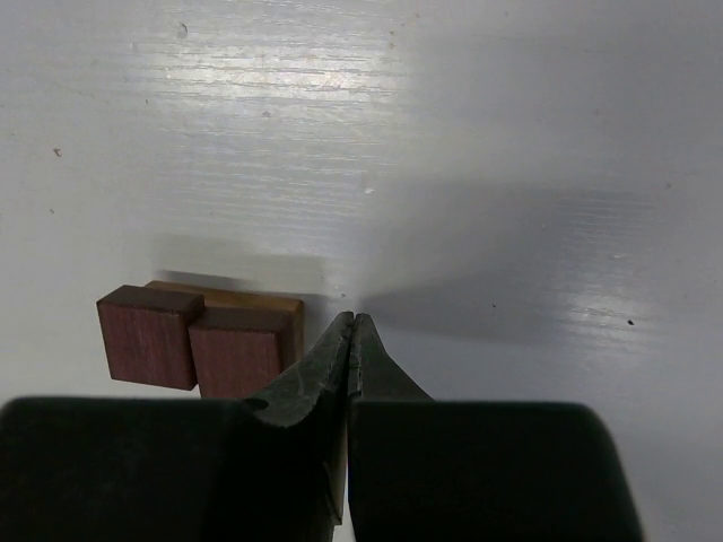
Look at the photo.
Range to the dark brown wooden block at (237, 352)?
13.7 centimetres.
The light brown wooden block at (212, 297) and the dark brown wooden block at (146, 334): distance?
They're about 2.5 centimetres apart.
